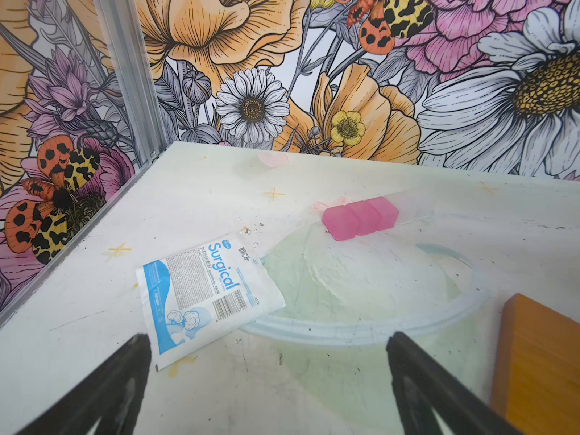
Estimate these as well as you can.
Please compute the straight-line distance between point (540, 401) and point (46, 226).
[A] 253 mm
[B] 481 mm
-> [B]
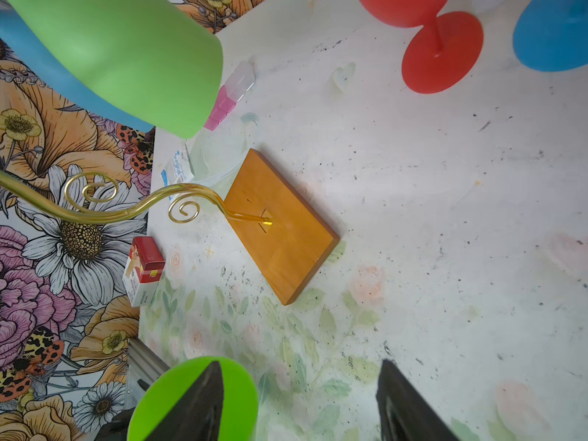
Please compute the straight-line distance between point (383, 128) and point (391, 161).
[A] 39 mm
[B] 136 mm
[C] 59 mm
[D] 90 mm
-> [A]
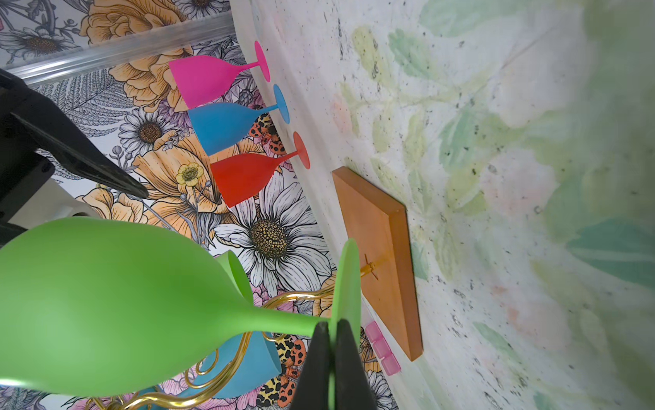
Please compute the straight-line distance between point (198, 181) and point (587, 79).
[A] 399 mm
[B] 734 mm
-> [B]
